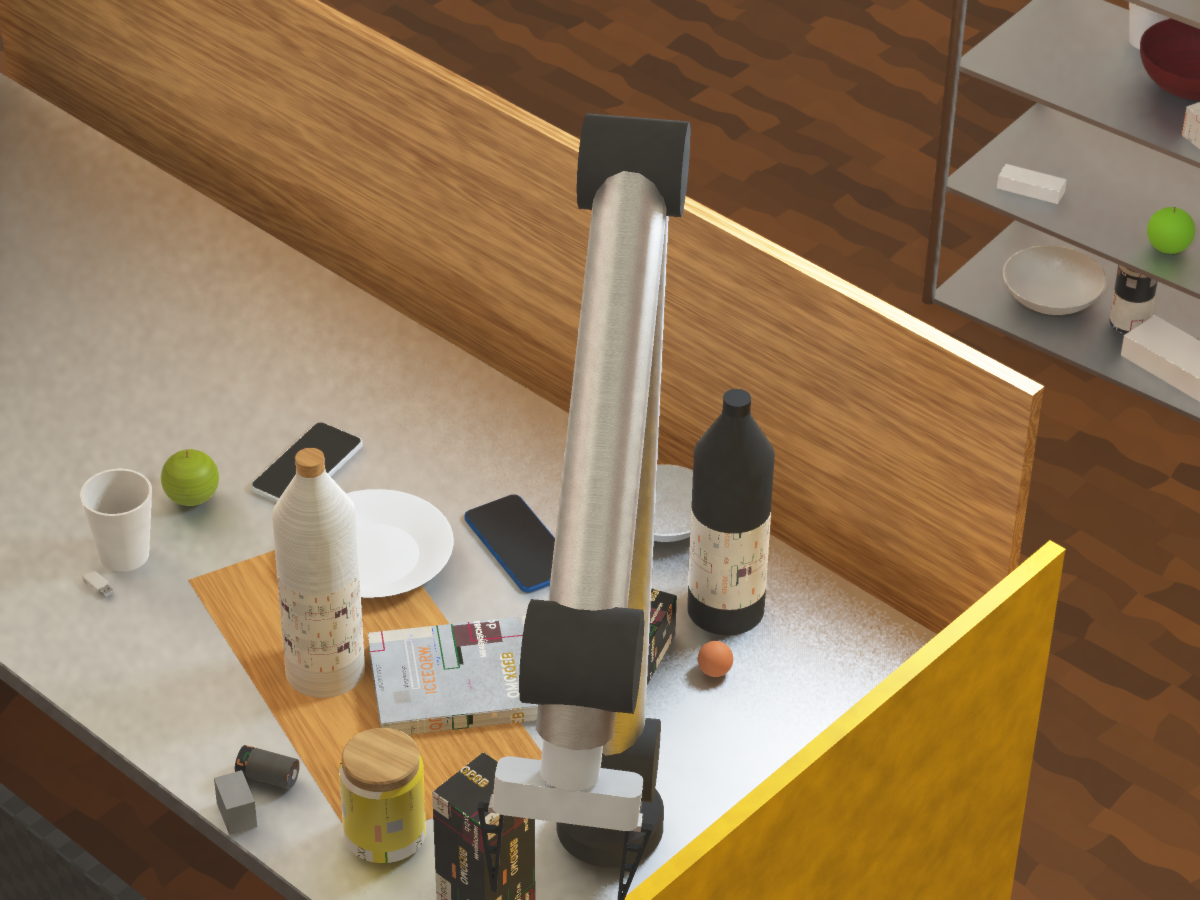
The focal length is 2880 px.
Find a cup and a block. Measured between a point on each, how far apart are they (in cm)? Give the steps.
Cup: pixel (119, 517), depth ≈ 324.4 cm
Block: pixel (235, 802), depth ≈ 299.1 cm
Gap in the image plane ≈ 33.3 cm
Depth gap = 324.4 - 299.1 = 25.3 cm
Distance = √(gap in the image plane² + depth gap²) = √(33.3² + 25.3²) = 41.8 cm
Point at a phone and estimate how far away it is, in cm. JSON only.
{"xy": [317, 437], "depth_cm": 348.5}
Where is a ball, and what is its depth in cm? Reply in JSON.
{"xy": [715, 658], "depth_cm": 316.7}
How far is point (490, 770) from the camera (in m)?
2.822
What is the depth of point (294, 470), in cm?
343.8
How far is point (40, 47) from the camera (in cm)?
408.9
